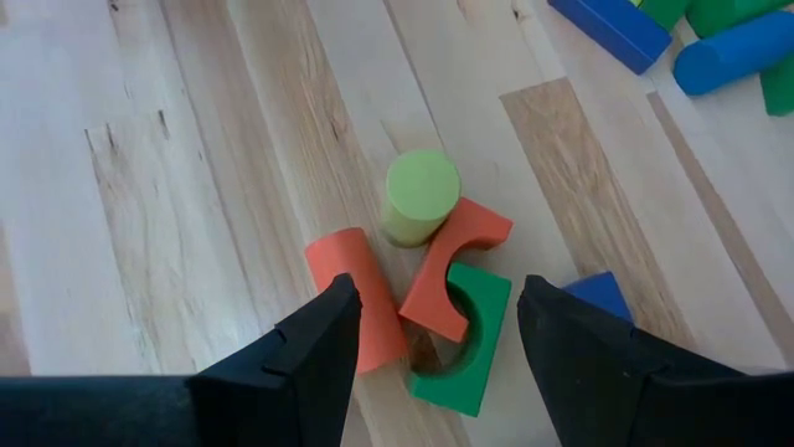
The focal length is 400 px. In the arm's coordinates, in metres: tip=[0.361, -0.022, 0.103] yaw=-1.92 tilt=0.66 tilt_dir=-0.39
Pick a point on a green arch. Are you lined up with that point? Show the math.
Green arch: pixel (472, 342)
Spot straight below the gripper: (420, 318)
Offset right in the picture: about 0.025 m
Offset up in the picture: about -0.009 m
Picture right, in the arm's axes = (cos(yaw), sin(yaw)) = (cos(-1.92), sin(-1.92)) = (-0.342, -0.940)
Picture up, in the arm's axes = (-sin(yaw), cos(yaw)) = (0.940, -0.342)
Move = offset right * picture right + offset up * picture up = 0.025 * (-0.342, -0.940) + (-0.009) * (0.940, -0.342) = (-0.017, -0.020) m
New position = tip + move = (0.361, -0.022) + (-0.017, -0.020) = (0.344, -0.042) m
Length of the move = sqrt((-0.017)^2 + (-0.020)^2) = 0.026 m
Lined up (within 0.02 m)? 0.026 >= 0.02, so no
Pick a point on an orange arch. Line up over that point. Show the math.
Orange arch: pixel (446, 258)
Spot straight below the gripper: (420, 318)
Offset right in the picture: about 0.012 m
Offset up in the picture: about 0.026 m
Picture right, in the arm's axes = (cos(yaw), sin(yaw)) = (cos(-1.92), sin(-1.92)) = (-0.342, -0.940)
Picture up, in the arm's axes = (-sin(yaw), cos(yaw)) = (0.940, -0.342)
Move = offset right * picture right + offset up * picture up = 0.012 * (-0.342, -0.940) + 0.026 * (0.940, -0.342) = (0.020, -0.020) m
New position = tip + move = (0.361, -0.022) + (0.020, -0.020) = (0.381, -0.042) m
Length of the move = sqrt(0.020^2 + (-0.020)^2) = 0.028 m
Already lined up (within 0.02 m)? 0.028 >= 0.02, so no
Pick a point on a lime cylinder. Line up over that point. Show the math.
Lime cylinder: pixel (416, 196)
Spot straight below the gripper: (420, 318)
Offset right in the picture: about -0.003 m
Offset up in the picture: about 0.043 m
Picture right, in the arm's axes = (cos(yaw), sin(yaw)) = (cos(-1.92), sin(-1.92)) = (-0.342, -0.940)
Picture up, in the arm's axes = (-sin(yaw), cos(yaw)) = (0.940, -0.342)
Move = offset right * picture right + offset up * picture up = -0.003 * (-0.342, -0.940) + 0.043 * (0.940, -0.342) = (0.041, -0.012) m
New position = tip + move = (0.361, -0.022) + (0.041, -0.012) = (0.402, -0.034) m
Length of the move = sqrt(0.041^2 + (-0.012)^2) = 0.043 m
Already lined up (within 0.02 m)? 0.043 >= 0.02, so no
